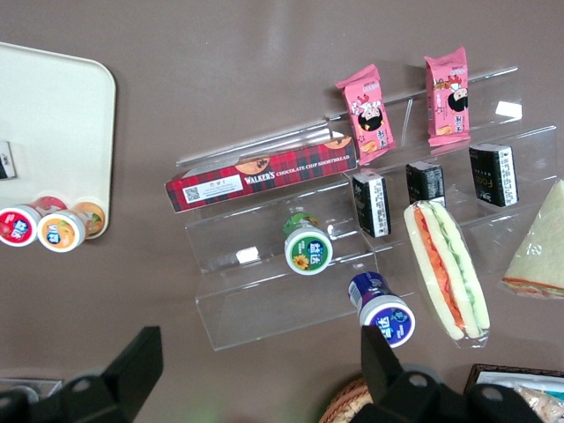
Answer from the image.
**Question:** Which way should the wrist camera pan, right or left, to push the sandwich located at (x=448, y=269) out of the image soonest?
**Answer:** left

**Question:** Say someone nudges the sandwich located at (x=448, y=269) straight toward the middle of the picture. Would it slide right or left?
**Answer:** left

